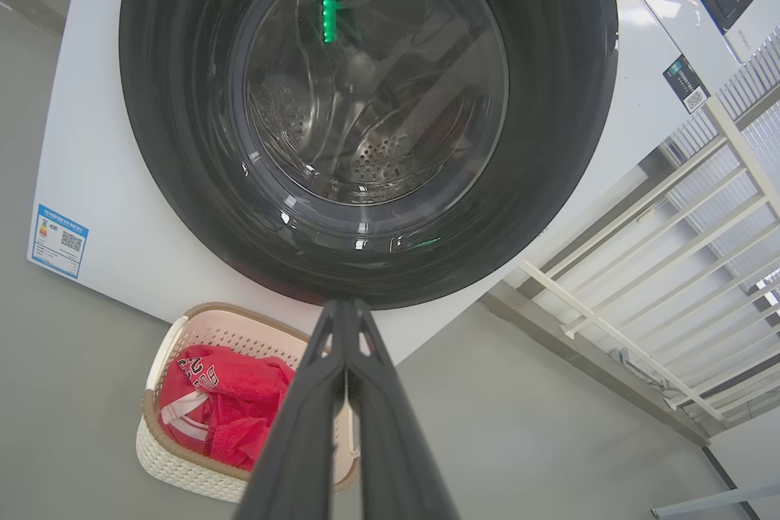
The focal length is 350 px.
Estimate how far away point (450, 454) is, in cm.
82.2
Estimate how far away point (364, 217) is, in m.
0.488
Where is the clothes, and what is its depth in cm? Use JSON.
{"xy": [221, 396], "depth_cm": 47.9}
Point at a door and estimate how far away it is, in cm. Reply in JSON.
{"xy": [185, 145], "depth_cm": 38.0}
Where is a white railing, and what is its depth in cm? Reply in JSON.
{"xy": [677, 238], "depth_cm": 154.3}
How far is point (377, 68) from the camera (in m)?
0.393
